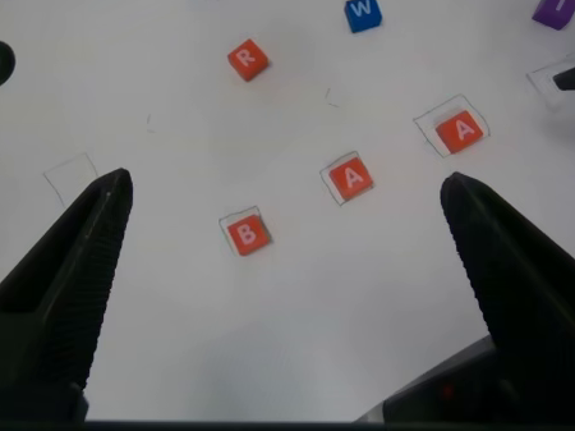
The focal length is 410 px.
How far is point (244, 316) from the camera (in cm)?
38.6
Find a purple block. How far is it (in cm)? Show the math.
Position in the image: (559, 3)
Opposite edges: (541, 1), (572, 16)
Size in the image = √((572 - 541)² + (16 - 1)²) = 34 px
True size ≈ 3.3 cm
Distance from the camera = focal length · true size / size in the image = 410 · 3.3 / 34 = 39.8 cm
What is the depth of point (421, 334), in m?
0.373
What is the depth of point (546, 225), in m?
0.383
